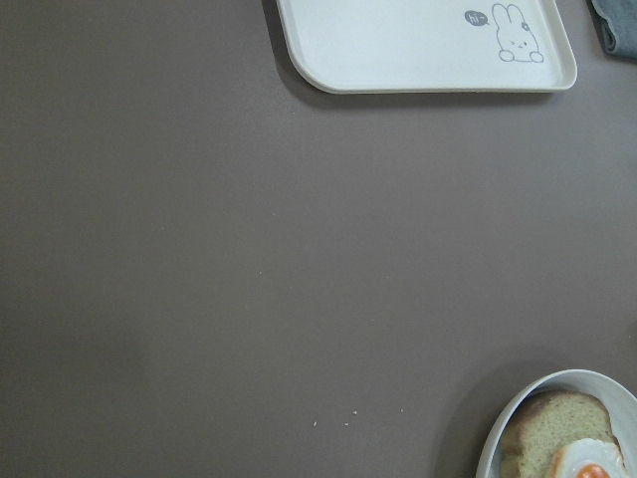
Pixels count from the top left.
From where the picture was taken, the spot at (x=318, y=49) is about 13.7 in away.
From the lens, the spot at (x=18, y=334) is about 9.2 in away.
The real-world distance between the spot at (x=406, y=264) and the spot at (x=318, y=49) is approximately 6.8 in.
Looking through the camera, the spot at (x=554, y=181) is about 16.6 in away.
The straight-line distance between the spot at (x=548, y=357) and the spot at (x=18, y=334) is 14.4 in.
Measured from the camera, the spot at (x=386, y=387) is 12.1 in away.
